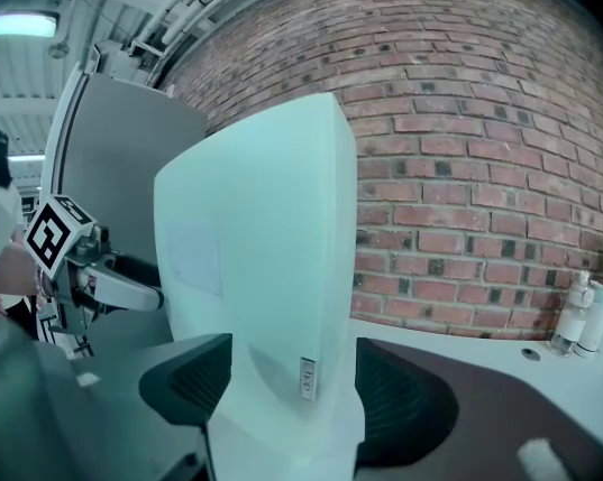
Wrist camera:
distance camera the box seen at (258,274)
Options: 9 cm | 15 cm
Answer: 9 cm
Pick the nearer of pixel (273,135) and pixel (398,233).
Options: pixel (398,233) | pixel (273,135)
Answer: pixel (273,135)
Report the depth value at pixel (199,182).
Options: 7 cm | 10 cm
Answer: 10 cm
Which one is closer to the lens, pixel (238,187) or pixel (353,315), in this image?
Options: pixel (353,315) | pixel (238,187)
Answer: pixel (238,187)
